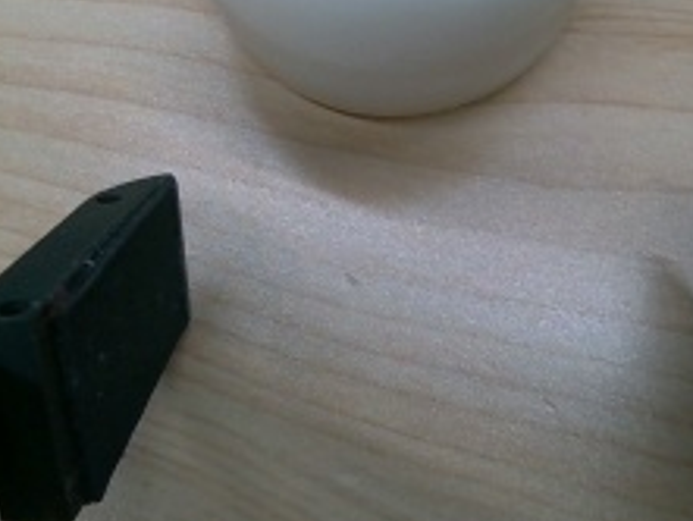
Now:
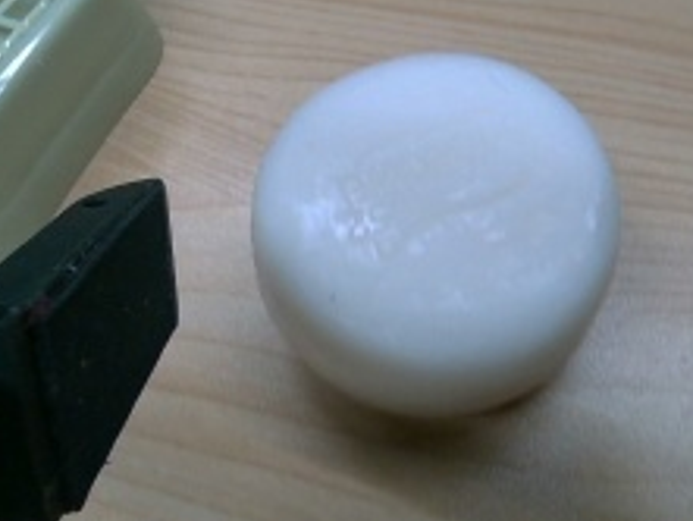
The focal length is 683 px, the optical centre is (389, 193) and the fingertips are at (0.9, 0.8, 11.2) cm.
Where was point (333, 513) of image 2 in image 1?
[277, 213]
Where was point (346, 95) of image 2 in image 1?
out of view
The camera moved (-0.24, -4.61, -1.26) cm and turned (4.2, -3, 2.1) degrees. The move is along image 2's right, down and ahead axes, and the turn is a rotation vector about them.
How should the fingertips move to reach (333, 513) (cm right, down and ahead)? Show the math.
Match in image 1: (277, 213)
Lens distortion: small
Corrected for the turn = (277, 213) rotated by (-4.2, 3, -2.1) degrees = (315, 266)
Parallax in y = 266 - 513 = -247 px
Pixels from centre = 266 - 193 = 73 px
Depth = (focal length * move down - pixels from centre * move ahead) / parallax = (683 * (-4.61) - 73 * (-1.26)) / (-247) = (-3148.63 - (-91.98)) / (-247) = -3056.65 / (-247) = 12.4 cm
Right of the camera = (x - centre x) * depth / focal length = (333 - 389) * 12.4 / 683 = -1.0 cm
Down from the camera = (y - centre y) * depth / focal length = (513 - 193) * 12.4 / 683 = 5.8 cm
Offset = (right, down, depth) - fingertips = (-1.0, 5.8, 12.4) - (0.9, 0.8, 11.2) = (-1.9, 5.0, 1.2) cm
Would the fingertips close on that exact spot? no
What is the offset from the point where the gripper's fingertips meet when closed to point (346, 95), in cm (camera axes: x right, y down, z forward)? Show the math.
Match in image 1: out of view, so can't triangulate
Depth by eye: about 12.5 cm
Right of the camera = (x - centre x) * depth / focal length = (346 - 389) * 12.5 / 683 = -0.8 cm
Down from the camera = (y - centre y) * depth / focal length = (95 - 193) * 12.5 / 683 = -1.8 cm
Offset = (right, down, depth) - fingertips = (-0.8, -1.8, 12.5) - (0.9, 0.8, 11.2) = (-1.7, -2.6, 1.3) cm
Would the fingertips close on that exact spot? no
